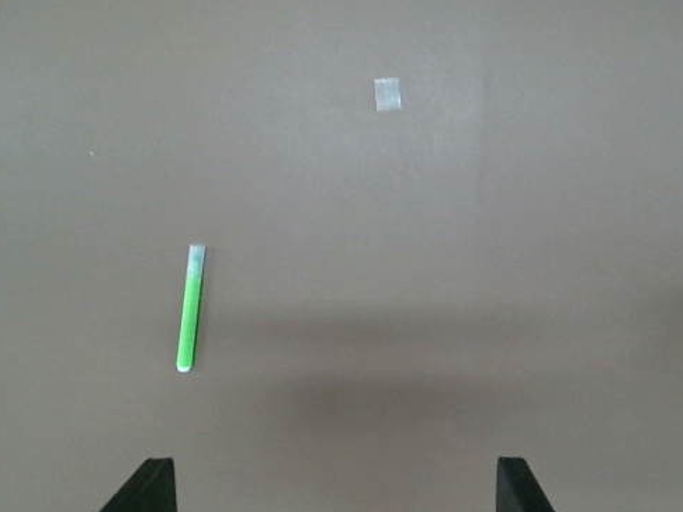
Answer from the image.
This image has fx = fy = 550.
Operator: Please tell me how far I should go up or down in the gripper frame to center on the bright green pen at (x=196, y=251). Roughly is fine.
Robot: up: 40 mm
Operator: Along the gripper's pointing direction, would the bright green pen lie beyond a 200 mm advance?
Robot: yes
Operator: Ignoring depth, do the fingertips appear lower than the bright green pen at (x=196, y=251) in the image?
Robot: yes
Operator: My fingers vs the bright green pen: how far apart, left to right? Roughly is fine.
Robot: left: 168 mm
